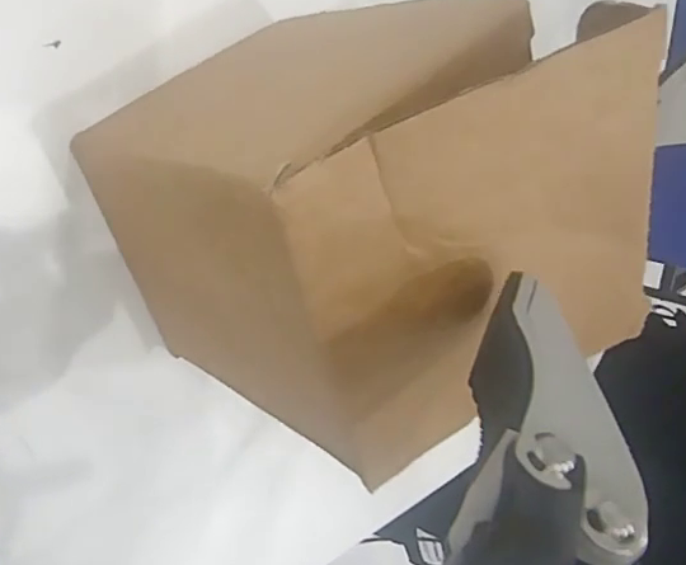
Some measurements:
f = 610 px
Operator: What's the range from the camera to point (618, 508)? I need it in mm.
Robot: 88 millimetres
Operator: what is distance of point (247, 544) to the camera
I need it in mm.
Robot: 245 millimetres
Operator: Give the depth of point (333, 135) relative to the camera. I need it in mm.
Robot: 103 millimetres
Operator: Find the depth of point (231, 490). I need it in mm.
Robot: 229 millimetres
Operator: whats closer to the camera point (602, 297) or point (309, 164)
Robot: point (309, 164)
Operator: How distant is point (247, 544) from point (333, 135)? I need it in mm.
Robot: 196 millimetres
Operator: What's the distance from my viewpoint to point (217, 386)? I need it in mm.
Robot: 210 millimetres
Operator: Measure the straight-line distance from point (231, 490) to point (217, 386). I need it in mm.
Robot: 47 millimetres
